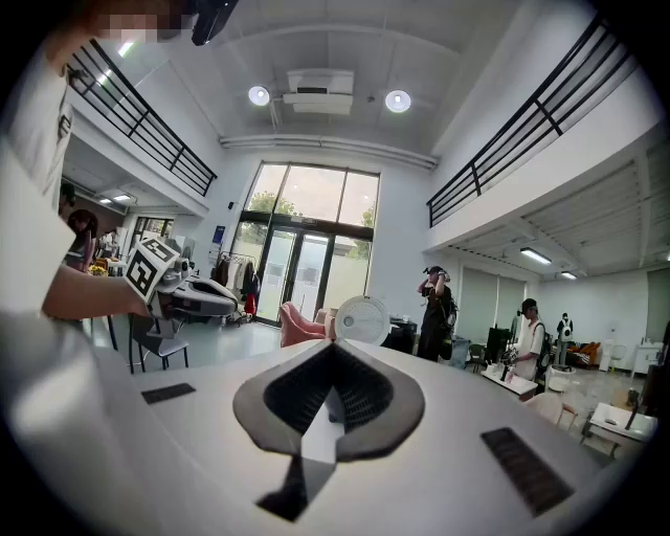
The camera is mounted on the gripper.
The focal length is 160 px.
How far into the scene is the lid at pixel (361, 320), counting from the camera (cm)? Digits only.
72.7
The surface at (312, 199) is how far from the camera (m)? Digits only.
4.057
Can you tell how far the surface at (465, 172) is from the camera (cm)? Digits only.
229.4
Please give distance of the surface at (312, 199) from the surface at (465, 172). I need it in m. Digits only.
3.566
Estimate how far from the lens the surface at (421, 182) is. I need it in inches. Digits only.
150.3
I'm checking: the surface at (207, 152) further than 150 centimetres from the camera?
Yep.
